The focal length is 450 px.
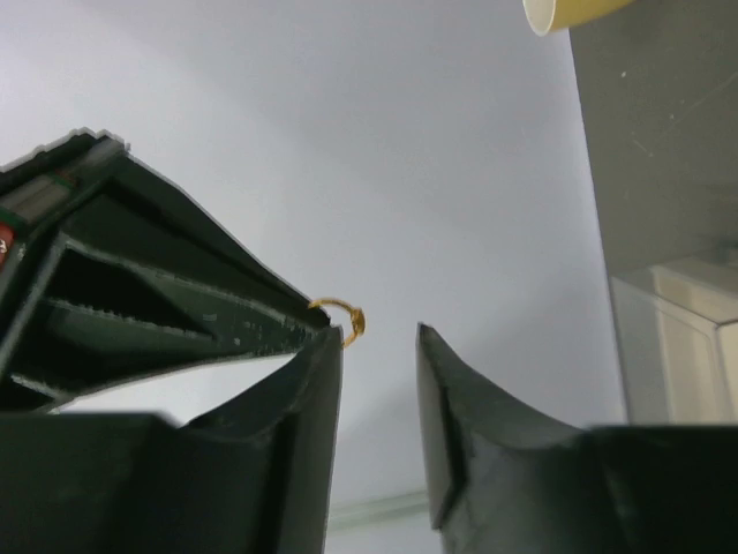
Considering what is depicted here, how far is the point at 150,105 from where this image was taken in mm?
638

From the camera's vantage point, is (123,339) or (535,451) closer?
(535,451)

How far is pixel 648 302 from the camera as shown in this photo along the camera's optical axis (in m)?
0.386

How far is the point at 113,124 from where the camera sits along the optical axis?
650 millimetres

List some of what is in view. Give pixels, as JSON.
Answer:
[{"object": "gold ring", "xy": [338, 320]}]

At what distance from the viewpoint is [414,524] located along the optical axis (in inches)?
29.80

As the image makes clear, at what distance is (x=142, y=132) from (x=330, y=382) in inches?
26.58

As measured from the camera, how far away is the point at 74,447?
1.29 inches

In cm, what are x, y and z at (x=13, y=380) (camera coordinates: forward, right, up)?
(13.7, -11.1, -3.1)

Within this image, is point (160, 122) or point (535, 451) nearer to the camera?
point (535, 451)

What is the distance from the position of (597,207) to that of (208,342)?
61.5 centimetres

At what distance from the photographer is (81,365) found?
143 mm

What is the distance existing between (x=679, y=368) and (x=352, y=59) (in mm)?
535

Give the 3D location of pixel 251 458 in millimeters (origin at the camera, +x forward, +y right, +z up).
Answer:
(47, -13, -19)

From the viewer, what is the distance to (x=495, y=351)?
72.9 cm

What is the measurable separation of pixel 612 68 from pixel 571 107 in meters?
0.127

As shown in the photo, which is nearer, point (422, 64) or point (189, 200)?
point (189, 200)

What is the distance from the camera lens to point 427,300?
2.325 ft
